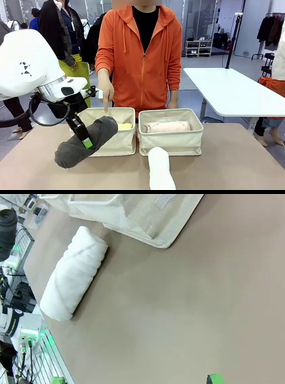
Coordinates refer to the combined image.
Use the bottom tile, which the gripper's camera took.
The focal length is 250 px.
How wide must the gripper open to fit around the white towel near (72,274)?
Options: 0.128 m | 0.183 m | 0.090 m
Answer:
0.090 m
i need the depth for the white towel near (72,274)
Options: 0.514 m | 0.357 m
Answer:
0.514 m
